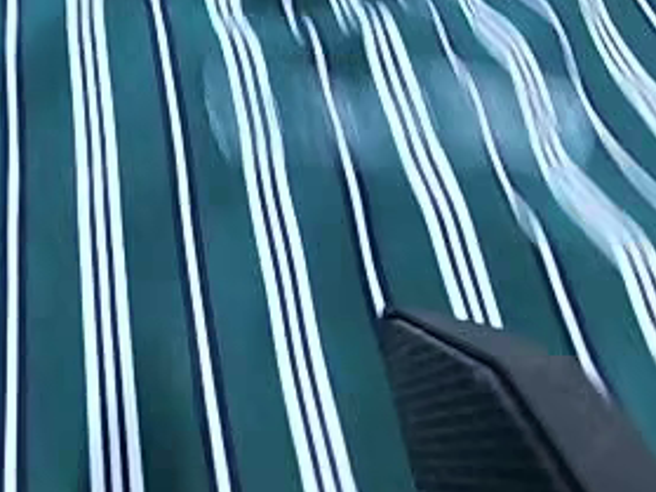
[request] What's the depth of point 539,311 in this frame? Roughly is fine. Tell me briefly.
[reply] 17 centimeters or so.
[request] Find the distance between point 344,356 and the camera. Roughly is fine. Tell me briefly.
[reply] 15 centimeters from the camera.
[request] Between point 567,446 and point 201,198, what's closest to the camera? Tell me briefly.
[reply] Point 567,446, by the look of it.
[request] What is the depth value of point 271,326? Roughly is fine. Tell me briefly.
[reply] I'd say 15 centimeters.
